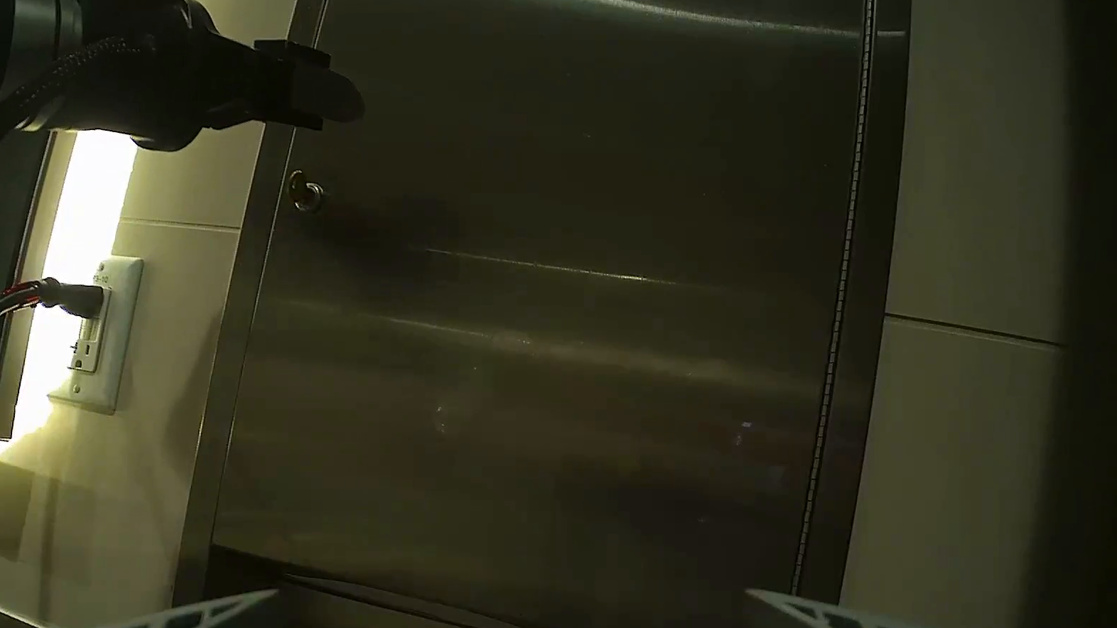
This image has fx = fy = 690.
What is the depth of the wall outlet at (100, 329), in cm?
53.7
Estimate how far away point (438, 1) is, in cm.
47.1
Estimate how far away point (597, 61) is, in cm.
44.4
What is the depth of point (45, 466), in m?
0.517
